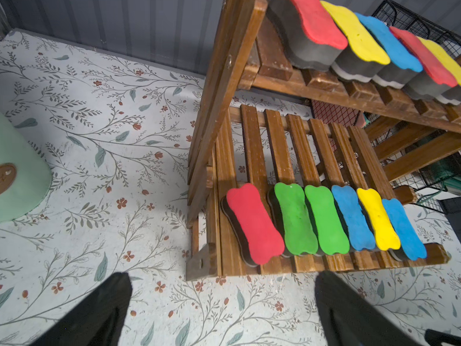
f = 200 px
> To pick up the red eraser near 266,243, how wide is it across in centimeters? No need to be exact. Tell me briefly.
About 3 cm, judging by the image.
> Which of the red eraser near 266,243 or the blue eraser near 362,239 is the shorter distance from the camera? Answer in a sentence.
Pretty sure it's the red eraser.
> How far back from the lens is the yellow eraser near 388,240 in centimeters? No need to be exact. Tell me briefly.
Around 23 cm.
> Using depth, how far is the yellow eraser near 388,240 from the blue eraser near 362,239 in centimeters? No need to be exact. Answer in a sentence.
They're about 4 cm apart.
